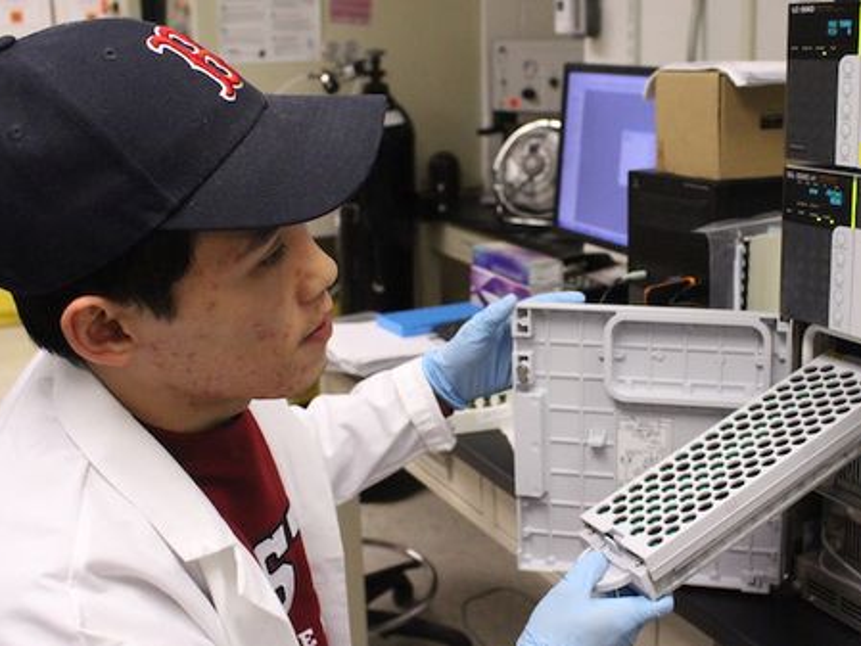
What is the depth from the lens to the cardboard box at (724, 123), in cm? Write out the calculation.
Edges: (654, 120), (784, 120)
Real span parallel to the image plane ≈ 19.5 cm
Span in the image = 784 - 654 = 130 px
Focal length ≈ 1060 px
Depth = focal length * real span / span in the image = 1060 * 19.5 / 130 = 159.0 cm
